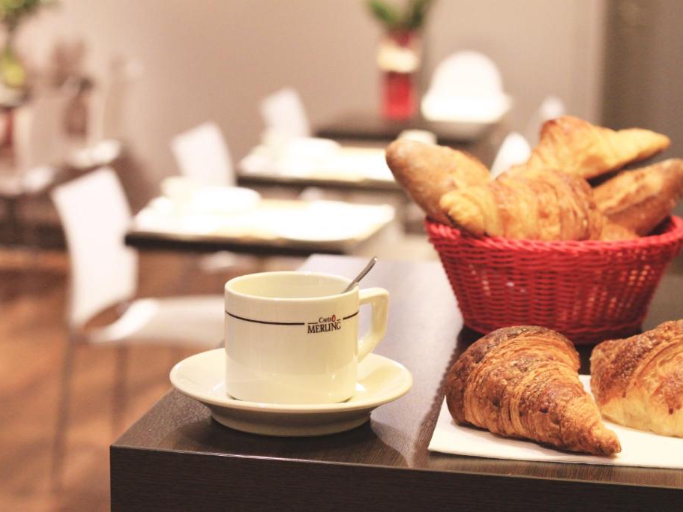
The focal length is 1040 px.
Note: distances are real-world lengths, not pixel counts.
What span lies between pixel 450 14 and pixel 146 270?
6.77ft

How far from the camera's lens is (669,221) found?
45.9 inches

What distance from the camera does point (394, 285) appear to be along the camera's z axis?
129cm

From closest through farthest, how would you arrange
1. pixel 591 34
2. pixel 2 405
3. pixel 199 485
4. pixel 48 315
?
1. pixel 199 485
2. pixel 2 405
3. pixel 48 315
4. pixel 591 34

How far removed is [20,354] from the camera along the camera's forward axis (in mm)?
3822

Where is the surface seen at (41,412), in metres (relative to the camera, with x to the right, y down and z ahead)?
(-0.93, 0.49, 3.21)

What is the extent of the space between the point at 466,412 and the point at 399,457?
75mm

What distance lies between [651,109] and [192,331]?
3646 millimetres

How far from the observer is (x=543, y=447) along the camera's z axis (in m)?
0.78

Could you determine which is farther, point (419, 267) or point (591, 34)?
point (591, 34)

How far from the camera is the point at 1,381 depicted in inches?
138

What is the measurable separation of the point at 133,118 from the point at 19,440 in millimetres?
3095

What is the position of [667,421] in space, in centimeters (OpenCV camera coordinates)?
(25, 13, 80)

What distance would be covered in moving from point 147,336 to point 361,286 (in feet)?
4.92

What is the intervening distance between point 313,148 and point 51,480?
55.8 inches

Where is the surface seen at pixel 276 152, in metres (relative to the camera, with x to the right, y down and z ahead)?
(-0.22, -0.34, 3.43)

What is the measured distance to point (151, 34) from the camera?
225 inches

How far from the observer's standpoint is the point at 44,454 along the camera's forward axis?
289 centimetres

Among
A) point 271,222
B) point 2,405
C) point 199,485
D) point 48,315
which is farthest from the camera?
point 48,315

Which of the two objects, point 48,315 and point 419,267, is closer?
point 419,267

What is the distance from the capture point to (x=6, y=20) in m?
5.41

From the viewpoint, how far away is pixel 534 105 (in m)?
5.41

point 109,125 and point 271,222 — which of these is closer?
point 271,222
